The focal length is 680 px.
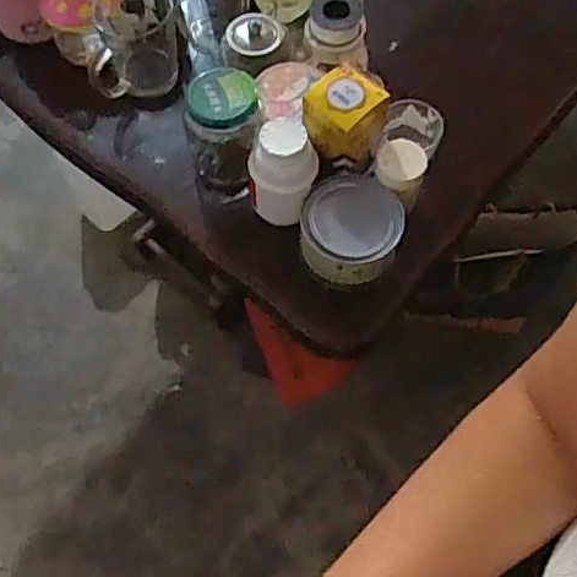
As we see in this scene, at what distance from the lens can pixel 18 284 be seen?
1.534 meters

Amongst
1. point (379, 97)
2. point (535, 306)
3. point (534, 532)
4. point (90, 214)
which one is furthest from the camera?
point (90, 214)

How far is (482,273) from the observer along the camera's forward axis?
1.248 metres

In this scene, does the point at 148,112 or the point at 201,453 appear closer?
the point at 148,112

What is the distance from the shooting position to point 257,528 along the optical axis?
1.305 m

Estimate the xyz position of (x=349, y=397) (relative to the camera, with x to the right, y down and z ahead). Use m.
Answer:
(0.127, 0.225, 1.438)

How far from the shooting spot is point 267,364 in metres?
1.461

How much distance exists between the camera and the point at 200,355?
4.793 feet

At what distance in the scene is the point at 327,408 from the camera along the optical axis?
142.9 cm

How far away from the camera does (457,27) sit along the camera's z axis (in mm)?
907

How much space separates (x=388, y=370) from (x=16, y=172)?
966 mm

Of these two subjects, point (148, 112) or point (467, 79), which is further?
point (467, 79)

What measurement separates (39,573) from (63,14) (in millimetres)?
1028

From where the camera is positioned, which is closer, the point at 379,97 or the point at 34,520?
the point at 379,97

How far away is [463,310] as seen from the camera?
139.8 cm

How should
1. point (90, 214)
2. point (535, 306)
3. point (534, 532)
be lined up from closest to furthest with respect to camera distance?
point (534, 532), point (535, 306), point (90, 214)

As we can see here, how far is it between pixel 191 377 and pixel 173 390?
0.045 m

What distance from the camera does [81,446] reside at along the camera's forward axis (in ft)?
4.532

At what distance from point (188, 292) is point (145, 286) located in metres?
0.095

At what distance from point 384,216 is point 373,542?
355 mm

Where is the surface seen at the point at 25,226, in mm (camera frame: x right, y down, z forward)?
(-608, -145, 1558)

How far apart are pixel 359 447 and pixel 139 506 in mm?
452

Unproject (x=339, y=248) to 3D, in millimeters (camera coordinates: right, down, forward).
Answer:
(49, -39, 648)
